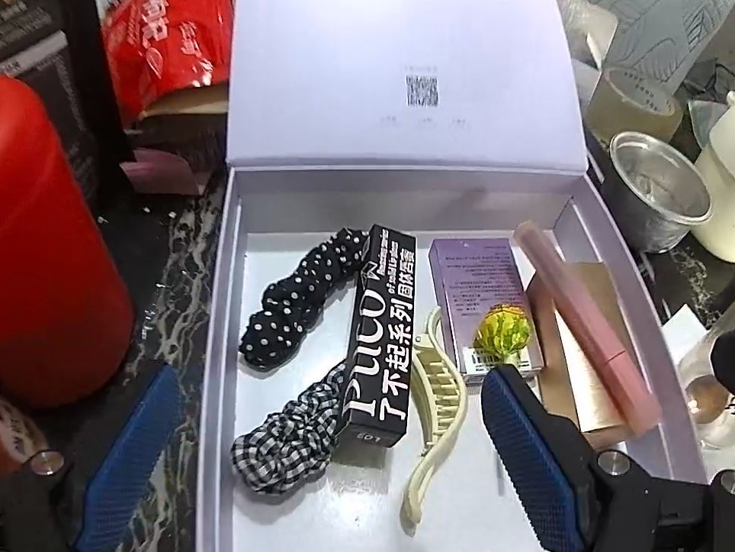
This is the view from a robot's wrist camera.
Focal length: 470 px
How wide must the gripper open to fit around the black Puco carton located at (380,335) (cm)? 2.9 cm
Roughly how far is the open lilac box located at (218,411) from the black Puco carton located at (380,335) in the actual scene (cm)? 7.8 cm
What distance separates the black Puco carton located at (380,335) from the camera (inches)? 8.0 in
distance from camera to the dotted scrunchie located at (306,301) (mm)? 242 mm
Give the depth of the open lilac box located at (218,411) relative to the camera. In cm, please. 18.5 cm
